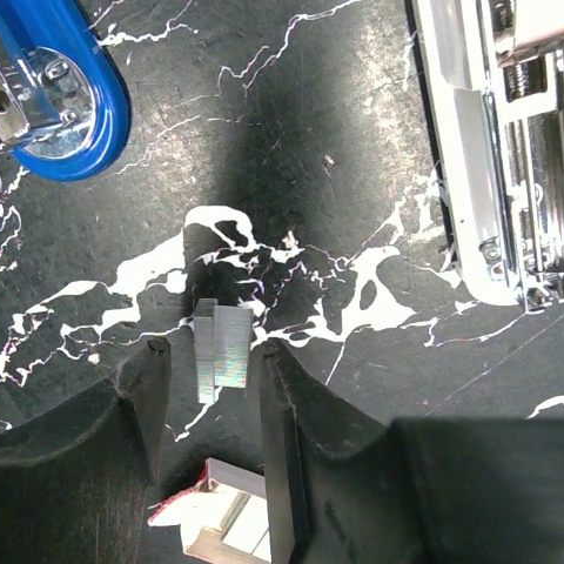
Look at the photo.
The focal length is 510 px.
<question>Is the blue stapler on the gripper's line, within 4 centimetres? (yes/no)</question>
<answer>No</answer>
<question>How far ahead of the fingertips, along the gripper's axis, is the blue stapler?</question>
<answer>3.2 centimetres</answer>
